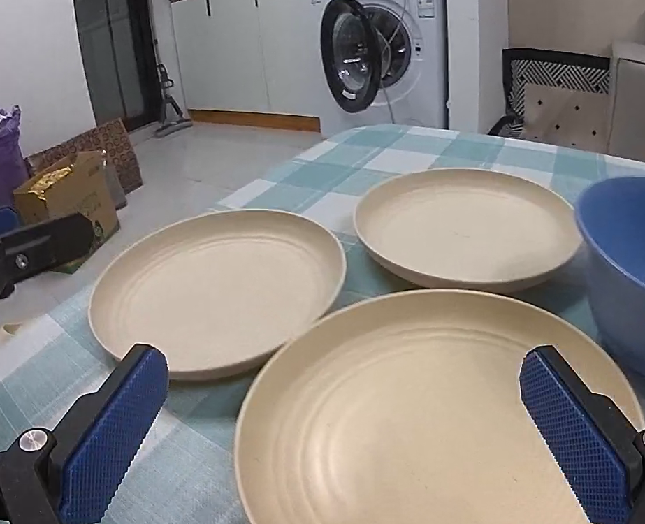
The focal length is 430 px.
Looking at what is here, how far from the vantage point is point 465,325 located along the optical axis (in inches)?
9.82

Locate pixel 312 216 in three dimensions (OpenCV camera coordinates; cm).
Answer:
(-1.0, -4.5, 42.1)

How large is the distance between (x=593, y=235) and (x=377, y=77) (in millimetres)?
1361

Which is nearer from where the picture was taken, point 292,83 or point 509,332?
point 509,332

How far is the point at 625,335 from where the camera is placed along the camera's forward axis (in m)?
0.18

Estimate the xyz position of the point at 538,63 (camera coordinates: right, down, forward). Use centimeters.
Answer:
(101.5, -92.5, 167.3)

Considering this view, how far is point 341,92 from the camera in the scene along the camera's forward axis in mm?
1685

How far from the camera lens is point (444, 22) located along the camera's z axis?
141.0 centimetres

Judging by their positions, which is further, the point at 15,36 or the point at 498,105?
the point at 498,105

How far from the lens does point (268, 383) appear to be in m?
0.22

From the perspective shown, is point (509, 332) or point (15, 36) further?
point (15, 36)

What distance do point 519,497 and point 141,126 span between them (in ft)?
9.18

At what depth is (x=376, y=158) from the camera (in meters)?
0.53

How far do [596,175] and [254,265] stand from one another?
0.42m

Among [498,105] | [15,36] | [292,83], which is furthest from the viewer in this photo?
[292,83]

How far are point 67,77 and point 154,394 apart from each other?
183.1 cm

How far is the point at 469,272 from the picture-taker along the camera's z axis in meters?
0.31

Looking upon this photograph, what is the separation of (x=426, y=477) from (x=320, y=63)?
1.98 m

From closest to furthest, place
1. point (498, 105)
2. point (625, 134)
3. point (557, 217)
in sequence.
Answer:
point (557, 217), point (625, 134), point (498, 105)

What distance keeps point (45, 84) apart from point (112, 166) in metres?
0.46

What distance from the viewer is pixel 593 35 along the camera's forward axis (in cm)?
145.5

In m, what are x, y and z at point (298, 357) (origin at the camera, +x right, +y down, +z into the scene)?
(-0.014, 0.053, 0.235)

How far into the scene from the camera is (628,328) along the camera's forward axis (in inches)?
6.84
